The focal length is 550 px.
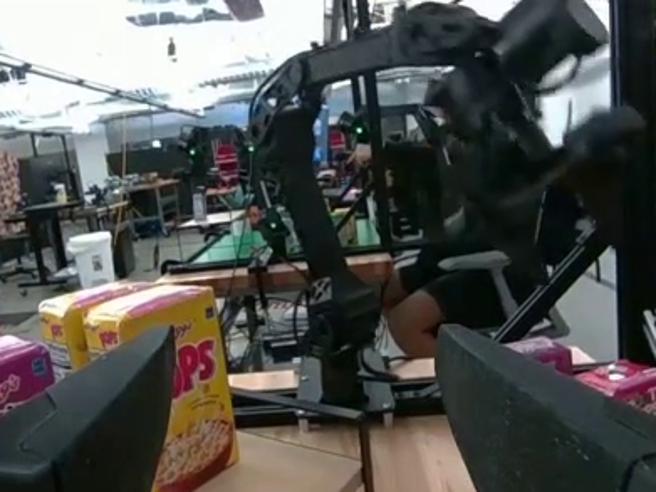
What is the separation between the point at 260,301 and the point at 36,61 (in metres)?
4.194

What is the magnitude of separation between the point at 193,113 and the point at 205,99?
0.167 meters

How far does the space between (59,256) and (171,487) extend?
5.375 metres

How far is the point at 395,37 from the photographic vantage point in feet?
1.791

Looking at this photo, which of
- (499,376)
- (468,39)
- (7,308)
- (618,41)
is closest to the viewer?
(499,376)

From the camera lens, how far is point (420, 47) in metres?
0.528

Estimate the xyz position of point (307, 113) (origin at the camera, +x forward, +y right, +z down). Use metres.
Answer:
(0.701, -0.028, -0.170)

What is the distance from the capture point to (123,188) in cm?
496.6

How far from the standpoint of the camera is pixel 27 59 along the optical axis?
15.136ft

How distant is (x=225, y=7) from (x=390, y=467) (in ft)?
16.224

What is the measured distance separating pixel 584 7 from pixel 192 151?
4696mm

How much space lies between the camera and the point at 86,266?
4.697 meters

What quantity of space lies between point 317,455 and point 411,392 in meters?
0.395

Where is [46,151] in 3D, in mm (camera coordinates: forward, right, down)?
(4827, -2644, -886)

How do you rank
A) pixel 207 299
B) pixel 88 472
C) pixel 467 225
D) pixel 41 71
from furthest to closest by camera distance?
pixel 41 71, pixel 467 225, pixel 207 299, pixel 88 472

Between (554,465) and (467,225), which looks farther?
(467,225)

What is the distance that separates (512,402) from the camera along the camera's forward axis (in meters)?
0.083

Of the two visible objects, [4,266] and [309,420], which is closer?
[309,420]

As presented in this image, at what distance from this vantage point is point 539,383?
0.082 meters

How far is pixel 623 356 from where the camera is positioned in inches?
27.81

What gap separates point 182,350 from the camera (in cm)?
32.2

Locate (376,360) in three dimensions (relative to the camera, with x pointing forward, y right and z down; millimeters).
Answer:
(790, 67, 163)

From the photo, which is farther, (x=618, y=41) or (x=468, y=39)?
(x=618, y=41)
